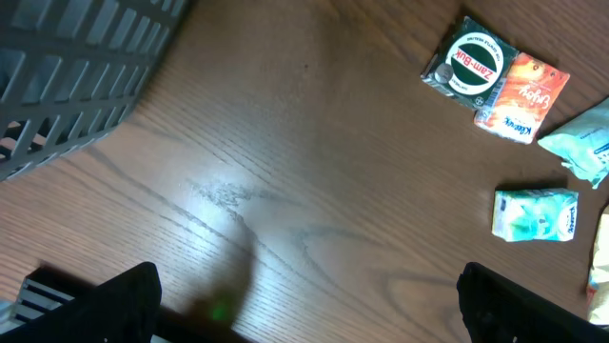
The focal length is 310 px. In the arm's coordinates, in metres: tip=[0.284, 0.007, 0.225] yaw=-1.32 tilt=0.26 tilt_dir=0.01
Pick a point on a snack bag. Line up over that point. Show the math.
Snack bag: pixel (510, 117)
Going straight down, the gripper lands at: (291, 159)
Offset right in the picture ≈ 0.210 m
Offset up in the picture ≈ 0.045 m
Picture right, in the arm's axes = (cos(yaw), sin(yaw)) = (cos(-1.32), sin(-1.32)) = (0.248, -0.969)
Picture up, in the arm's axes = (-sin(yaw), cos(yaw)) = (0.969, 0.248)
Move = offset right × picture right + offset up × picture up = 0.210 × (0.248, -0.969) + 0.045 × (0.969, 0.248) = (0.096, -0.192) m
Goal = tip + move = (0.284, 0.007) + (0.096, -0.192) = (0.380, -0.185) m
Length of the move = √(0.096² + (-0.192)²) = 0.215 m
Lined up before moving (within 0.02 m)? 0.215 ≥ 0.02, so no
